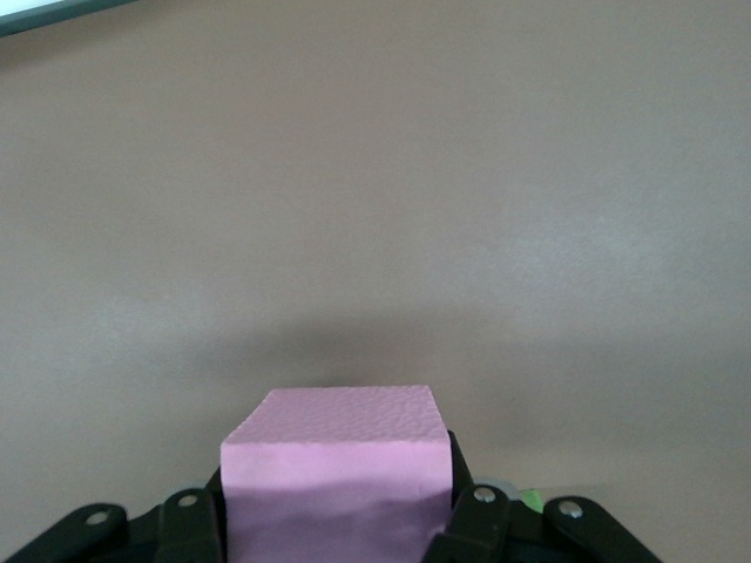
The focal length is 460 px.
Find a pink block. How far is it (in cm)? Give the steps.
Pixel: (337, 472)
Endpoints: (222, 474), (451, 474)
Size in the image = 451 - 222 = 229 px
Real size ≈ 6.0 cm
Depth = focal length × real size / size in the image = 460 × 6.0 / 229 = 12.1 cm
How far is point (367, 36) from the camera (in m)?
0.303
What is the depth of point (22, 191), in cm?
33.6
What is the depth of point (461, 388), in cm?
28.7
